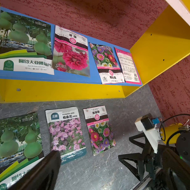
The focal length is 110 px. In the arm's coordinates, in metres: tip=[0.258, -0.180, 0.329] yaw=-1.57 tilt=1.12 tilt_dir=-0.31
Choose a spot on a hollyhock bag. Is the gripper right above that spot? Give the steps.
Hollyhock bag: pixel (72, 52)
Spot straight below the gripper: (54, 162)
Error right in the picture ≈ -0.043 m, ignoring height (the point only appears right of the landing spot because of the viewpoint)
Error up in the picture ≈ 0.283 m
Picture right, in the arm's axes = (cos(yaw), sin(yaw)) = (cos(-1.57), sin(-1.57)) = (0.001, -1.000)
Picture up, in the arm's axes = (-sin(yaw), cos(yaw)) = (1.000, 0.001)
Move = error right · picture right + error up · picture up = -0.043 · (0.001, -1.000) + 0.283 · (1.000, 0.001) = (0.283, 0.043) m
New position = tip + move = (0.258, -0.180) + (0.283, 0.043) = (0.541, -0.137) m
Distance to move = √(0.283² + 0.043²) = 0.286 m
Lined up (within 0.02 m)? 0.286 ≥ 0.02, so no
